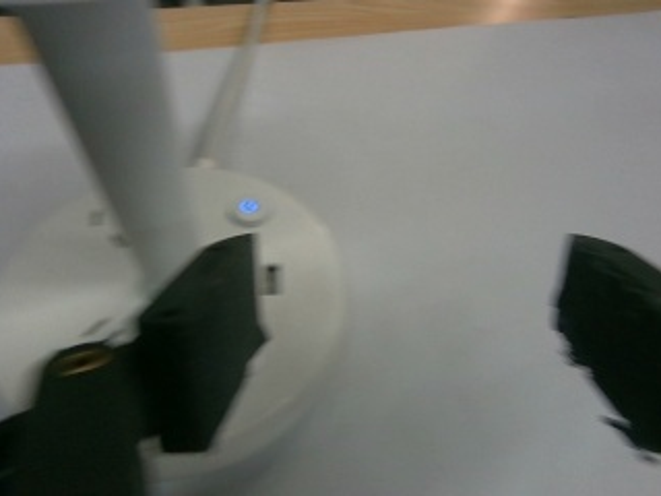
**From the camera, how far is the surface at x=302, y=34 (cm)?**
34.6 cm

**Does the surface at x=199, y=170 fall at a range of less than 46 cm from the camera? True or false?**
True

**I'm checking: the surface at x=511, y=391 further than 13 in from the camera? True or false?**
False

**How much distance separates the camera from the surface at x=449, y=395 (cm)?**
17.6 cm

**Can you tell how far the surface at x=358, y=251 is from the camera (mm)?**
216 mm

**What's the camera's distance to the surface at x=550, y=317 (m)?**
0.202 m

